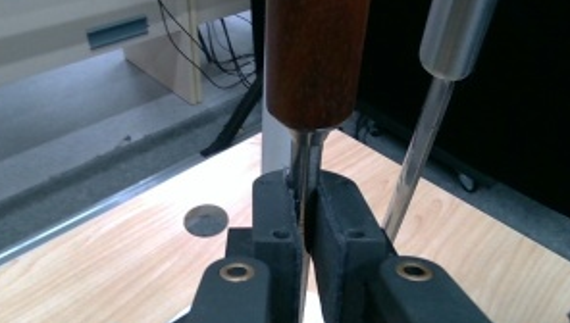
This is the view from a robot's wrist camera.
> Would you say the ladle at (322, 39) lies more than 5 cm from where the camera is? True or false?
True
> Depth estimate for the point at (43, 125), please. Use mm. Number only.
1525
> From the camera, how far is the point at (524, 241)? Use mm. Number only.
468
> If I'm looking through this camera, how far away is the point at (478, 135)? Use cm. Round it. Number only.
118
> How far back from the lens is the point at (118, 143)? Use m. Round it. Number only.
1.48
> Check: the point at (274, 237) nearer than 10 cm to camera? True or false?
True
